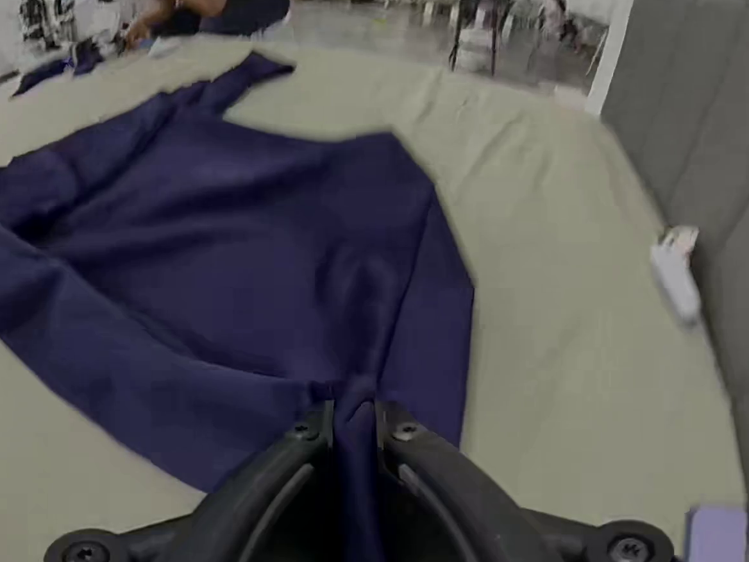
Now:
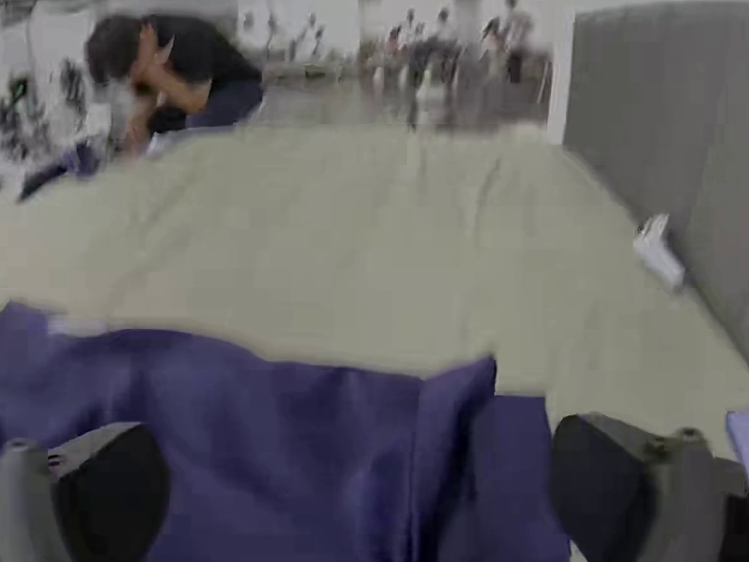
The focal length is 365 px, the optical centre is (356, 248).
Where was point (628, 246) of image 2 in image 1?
[644, 253]
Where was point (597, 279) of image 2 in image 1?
[597, 284]
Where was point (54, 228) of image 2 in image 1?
[35, 124]
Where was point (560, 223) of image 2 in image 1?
[572, 205]
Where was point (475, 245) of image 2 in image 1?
[462, 208]
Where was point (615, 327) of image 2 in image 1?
[602, 354]
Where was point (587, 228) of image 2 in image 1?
[602, 218]
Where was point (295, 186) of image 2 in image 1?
[285, 105]
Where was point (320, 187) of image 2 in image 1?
[311, 110]
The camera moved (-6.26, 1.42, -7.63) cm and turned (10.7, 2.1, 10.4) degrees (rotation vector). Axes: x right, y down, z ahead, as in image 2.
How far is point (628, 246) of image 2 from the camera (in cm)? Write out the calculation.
Same point in image 1: (644, 253)
Lens distortion: too large to triangulate
Depth by eye ~ 47.0 cm
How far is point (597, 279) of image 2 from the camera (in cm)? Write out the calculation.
Same point in image 1: (597, 284)
Lens distortion: too large to triangulate
Depth by eye ~ 41.0 cm
